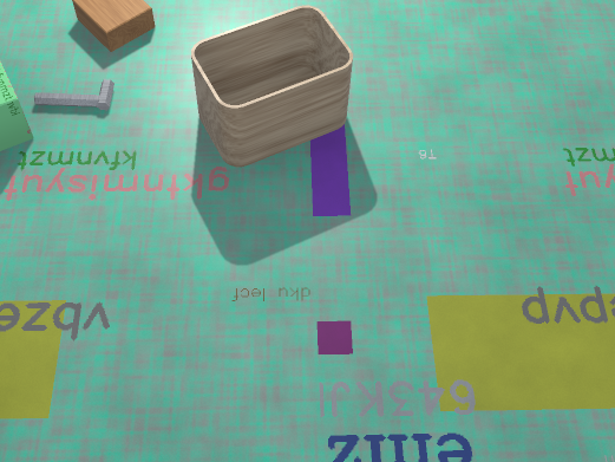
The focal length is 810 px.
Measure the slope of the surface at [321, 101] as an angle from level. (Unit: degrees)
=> 90
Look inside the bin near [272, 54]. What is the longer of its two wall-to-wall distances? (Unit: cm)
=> 9.2
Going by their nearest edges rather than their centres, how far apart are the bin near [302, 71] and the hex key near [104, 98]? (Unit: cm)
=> 6.3
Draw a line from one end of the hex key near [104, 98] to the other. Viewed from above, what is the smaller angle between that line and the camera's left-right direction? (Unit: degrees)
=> 2
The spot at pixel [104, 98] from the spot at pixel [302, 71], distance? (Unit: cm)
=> 14.6
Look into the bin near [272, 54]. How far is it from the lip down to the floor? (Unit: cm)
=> 6.1
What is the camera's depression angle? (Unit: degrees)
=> 59
